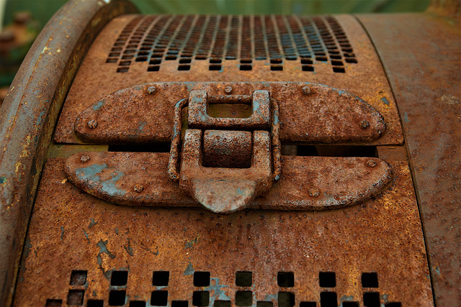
[request] Would the ventilation grille at 232,41 be more than 350 mm from the camera in this shot? Write 1 for yes and 0 for no.
[reply] 0
[request] Please tell me the depth of the metal clasp as seen from the camera. (in millimetres)
[reply] 193 mm
[request] How far is the metal latch at 229,148 from where the picture was taken, in millimetres?
[reply] 193 mm
[request] I want to know how far the spot at 287,175 is from the camera. (in millimetres)
[reply] 195 mm
[request] depth of the spot at 343,118
(in millimetres)
[reply] 206 mm
[request] Checking: how far is the spot at 386,135 from my camera right now, in millimetres?
[reply] 204 mm
[request] how far between the metal latch at 229,148 and the spot at 386,135
(in millimetres)
[reply] 60 mm
[request] does the spot at 453,109 sit further than 160 mm away from the lens
Write 1 for yes and 0 for no.
[reply] 1
